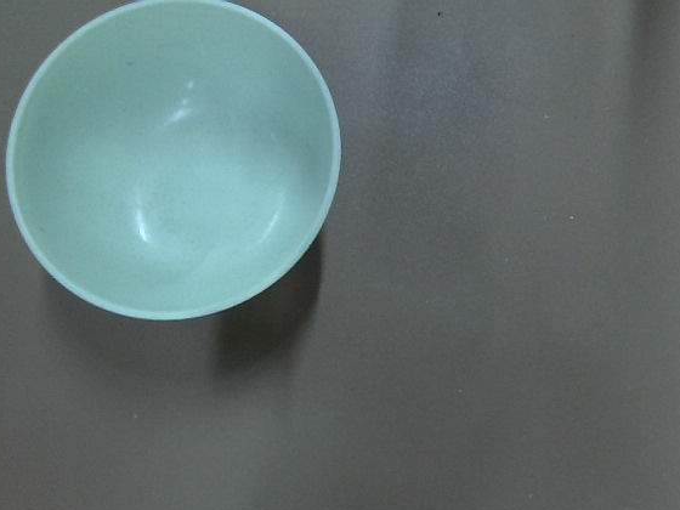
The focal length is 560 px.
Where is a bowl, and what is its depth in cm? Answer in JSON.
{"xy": [173, 145], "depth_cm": 27.8}
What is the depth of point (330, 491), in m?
0.261
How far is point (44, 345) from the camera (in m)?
0.271
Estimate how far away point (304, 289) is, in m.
0.273
